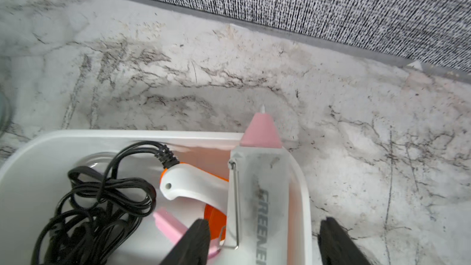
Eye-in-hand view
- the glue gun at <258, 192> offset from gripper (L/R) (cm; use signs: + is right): -0.5
